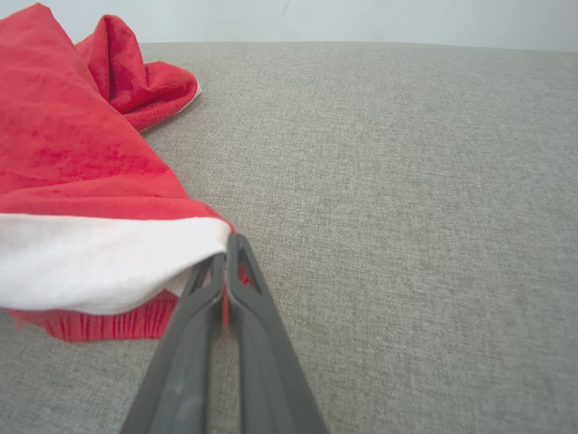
what depth is the cloth seen at [11, 165] at
Reply in plain English.
Looking through the camera, the cloth seen at [11, 165] is about 118 millimeters away.
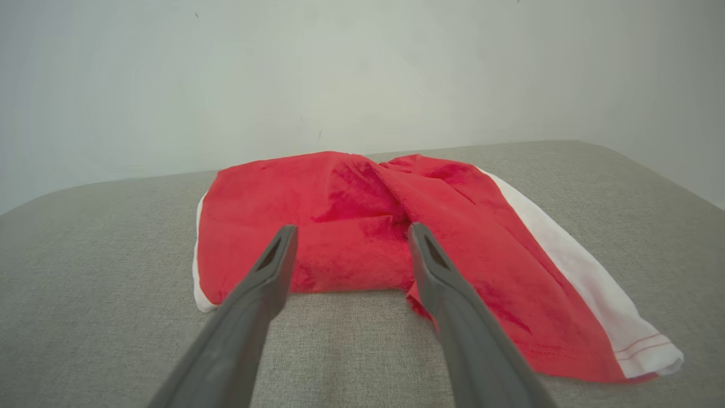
what depth is the spot at pixel [648, 199] at
Reply in plain English.
Looking through the camera, the spot at pixel [648, 199] is about 279 millimeters away.
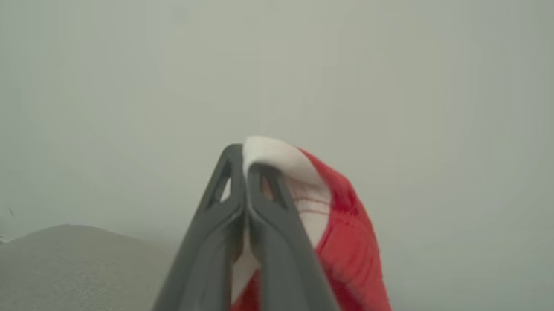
what depth is the spot at pixel [503, 278] at
Reply in plain English.
Looking through the camera, the spot at pixel [503, 278] is about 505 millimeters away.
